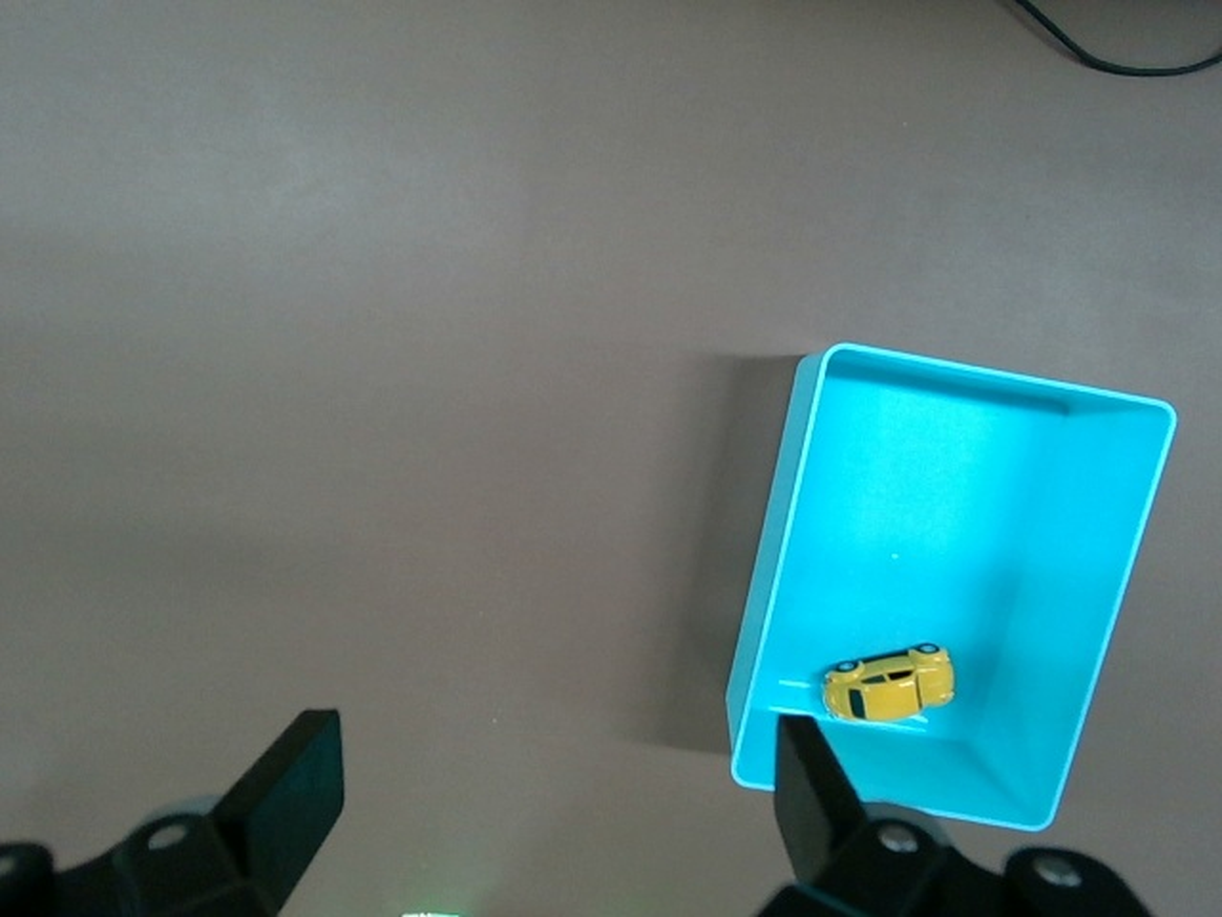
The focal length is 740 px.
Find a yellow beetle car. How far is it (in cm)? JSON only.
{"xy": [881, 688], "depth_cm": 58.5}
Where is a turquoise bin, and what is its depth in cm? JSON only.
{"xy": [961, 507], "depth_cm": 59.4}
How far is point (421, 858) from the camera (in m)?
0.650
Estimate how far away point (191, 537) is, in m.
0.598
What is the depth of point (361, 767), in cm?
63.4
